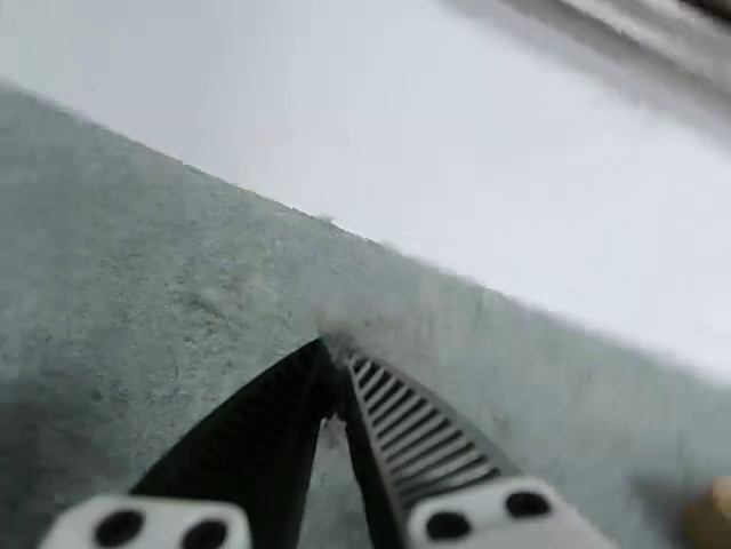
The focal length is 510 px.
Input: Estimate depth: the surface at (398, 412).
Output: 10.3 centimeters.
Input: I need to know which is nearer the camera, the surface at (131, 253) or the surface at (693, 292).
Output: The surface at (131, 253).
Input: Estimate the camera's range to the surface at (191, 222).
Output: 37.0 centimeters.
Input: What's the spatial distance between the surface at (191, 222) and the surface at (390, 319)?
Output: 15.9 centimeters.
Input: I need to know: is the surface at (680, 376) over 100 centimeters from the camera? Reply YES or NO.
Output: NO.
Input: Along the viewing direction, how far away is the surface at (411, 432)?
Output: 9.6 centimeters.
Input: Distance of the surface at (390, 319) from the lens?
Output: 37.4 centimeters.
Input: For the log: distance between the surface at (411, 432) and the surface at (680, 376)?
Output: 50.6 centimeters.
